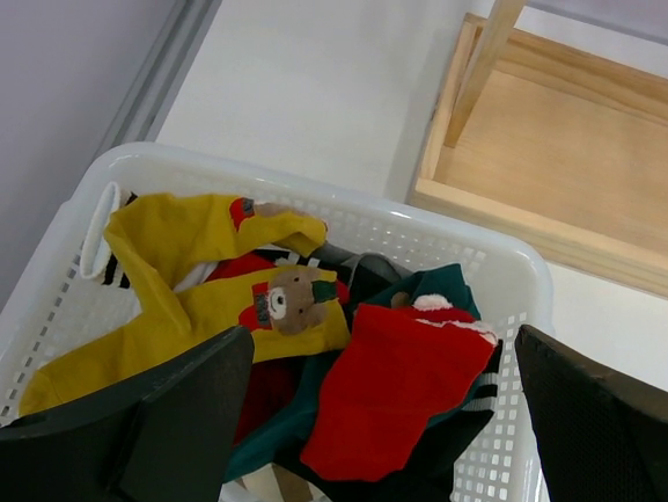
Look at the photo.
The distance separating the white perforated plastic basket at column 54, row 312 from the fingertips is 10.4 in.
